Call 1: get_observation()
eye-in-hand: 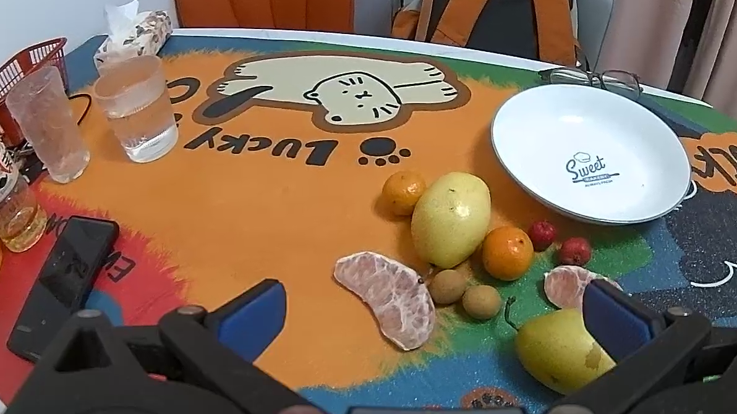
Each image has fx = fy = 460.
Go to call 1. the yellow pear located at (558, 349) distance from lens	26.4 centimeters
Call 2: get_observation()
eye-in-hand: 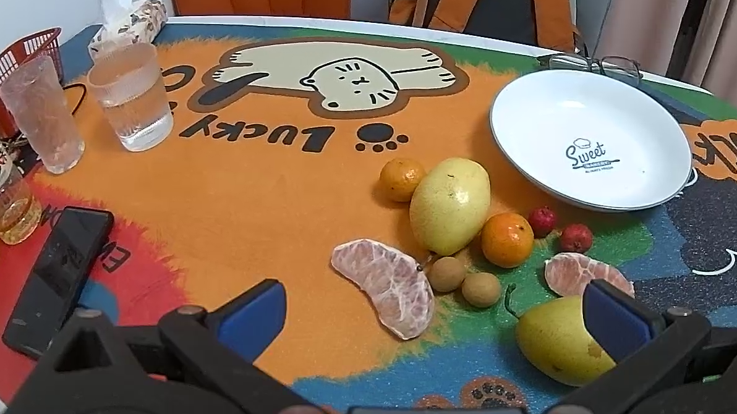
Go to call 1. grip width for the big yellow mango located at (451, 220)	5.9 centimeters
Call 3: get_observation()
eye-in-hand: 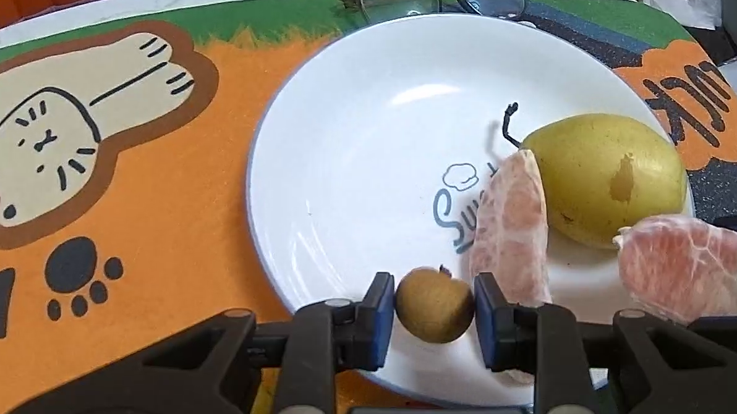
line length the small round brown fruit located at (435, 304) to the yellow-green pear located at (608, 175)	8.5 centimeters
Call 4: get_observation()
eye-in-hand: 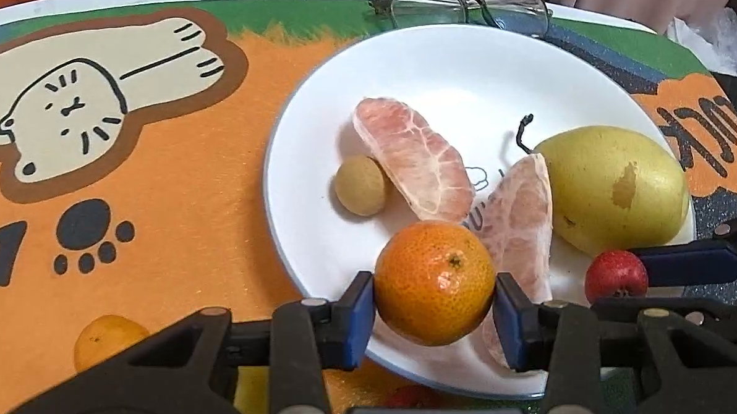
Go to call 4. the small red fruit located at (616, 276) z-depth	16.5 centimeters
